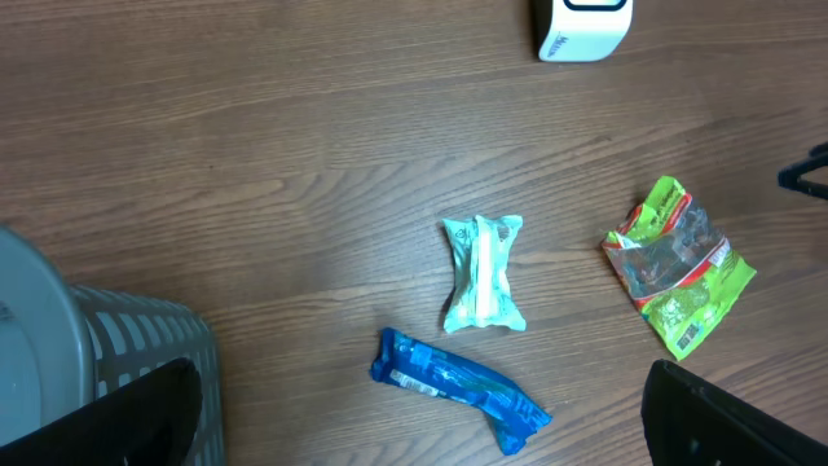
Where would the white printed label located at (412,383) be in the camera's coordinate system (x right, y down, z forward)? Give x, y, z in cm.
(-0.4, 14.3, 40.1)
